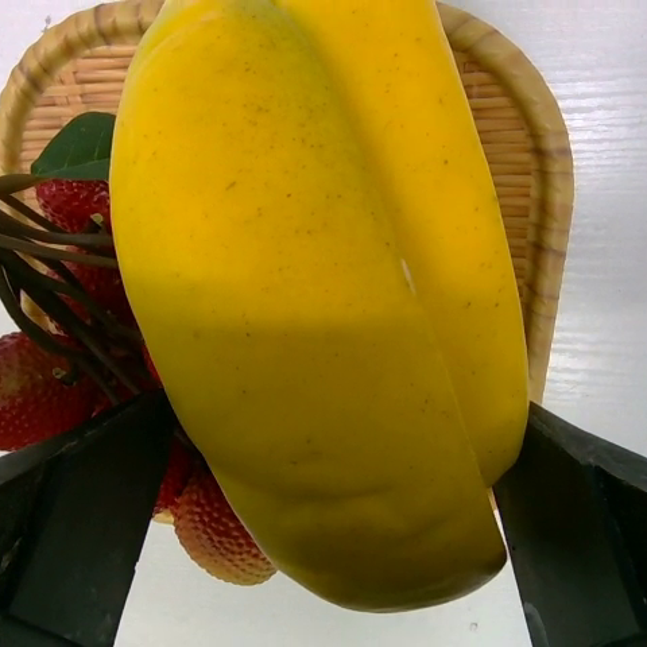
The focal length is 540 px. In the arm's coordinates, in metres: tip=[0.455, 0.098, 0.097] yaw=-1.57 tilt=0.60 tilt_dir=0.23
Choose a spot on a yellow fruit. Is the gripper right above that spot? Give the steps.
Yellow fruit: at (314, 297)
Spot straight below the gripper: (324, 396)
Error right in the image ≈ 0.010 m
Error up in the image ≈ 0.042 m
Image right, in the arm's axes = (cos(yaw), sin(yaw)) = (cos(-1.57), sin(-1.57)) = (0.001, -1.000)
Image up, in the arm's axes = (-sin(yaw), cos(yaw)) = (1.000, 0.001)
Move = error right · image right + error up · image up = 0.010 · (0.001, -1.000) + 0.042 · (1.000, 0.001) = (0.042, -0.010) m
New position = tip + move = (0.455, 0.098) + (0.042, -0.010) = (0.497, 0.088) m
Length of the move = √(0.042² + (-0.010)²) = 0.043 m
Lined up (within 0.02 m)? 0.043 ≥ 0.02, so no
